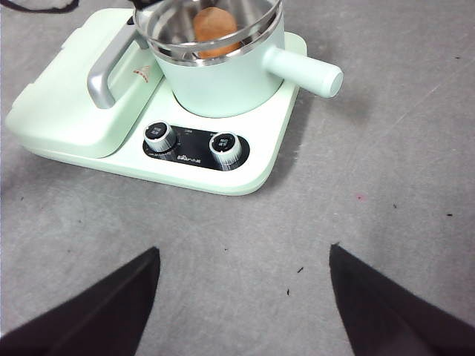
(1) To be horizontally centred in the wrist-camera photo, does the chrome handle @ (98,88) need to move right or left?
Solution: Right
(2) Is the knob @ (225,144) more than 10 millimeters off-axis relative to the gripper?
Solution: Yes
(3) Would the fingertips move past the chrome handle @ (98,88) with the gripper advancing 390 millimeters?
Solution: Yes
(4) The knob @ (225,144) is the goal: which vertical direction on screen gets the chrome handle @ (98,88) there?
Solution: Down
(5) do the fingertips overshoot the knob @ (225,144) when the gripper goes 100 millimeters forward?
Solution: No
